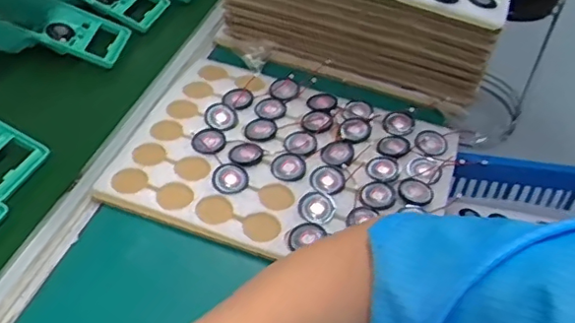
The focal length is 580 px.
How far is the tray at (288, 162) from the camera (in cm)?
60.6
